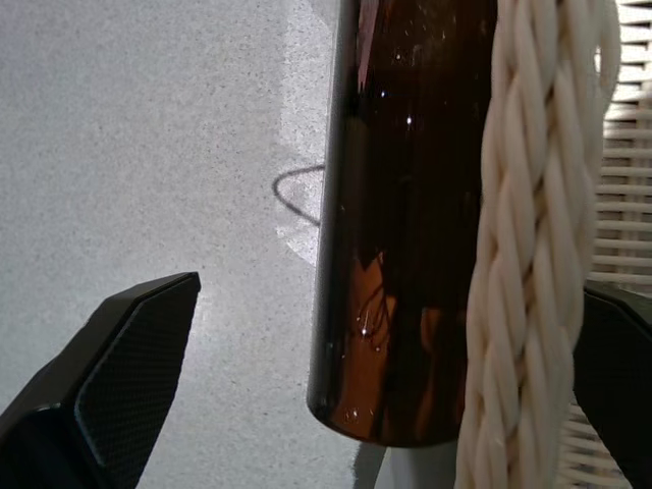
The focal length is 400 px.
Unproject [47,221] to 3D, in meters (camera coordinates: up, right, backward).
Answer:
(0.035, -0.368, -0.529)

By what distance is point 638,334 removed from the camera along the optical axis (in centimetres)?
7.3

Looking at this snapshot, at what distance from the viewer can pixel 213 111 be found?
1.583 ft

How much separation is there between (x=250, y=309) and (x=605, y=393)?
45.9 centimetres

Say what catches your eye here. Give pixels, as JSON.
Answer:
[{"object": "glossy brown post", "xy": [408, 224]}]

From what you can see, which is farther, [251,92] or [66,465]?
[251,92]

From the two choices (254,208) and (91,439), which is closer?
(91,439)

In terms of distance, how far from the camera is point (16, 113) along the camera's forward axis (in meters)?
0.526

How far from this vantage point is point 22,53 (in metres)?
0.517

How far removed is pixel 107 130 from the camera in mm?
503

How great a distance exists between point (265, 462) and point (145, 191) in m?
0.385

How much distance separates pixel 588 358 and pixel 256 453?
0.526 meters

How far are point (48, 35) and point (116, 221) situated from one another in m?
0.254

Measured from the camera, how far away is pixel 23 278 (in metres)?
0.542

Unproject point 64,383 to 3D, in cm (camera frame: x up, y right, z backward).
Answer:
(-2.1, -4.1, -6.2)

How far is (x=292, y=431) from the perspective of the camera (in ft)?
1.694

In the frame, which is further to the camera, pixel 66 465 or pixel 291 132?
pixel 291 132

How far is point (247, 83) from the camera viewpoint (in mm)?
474
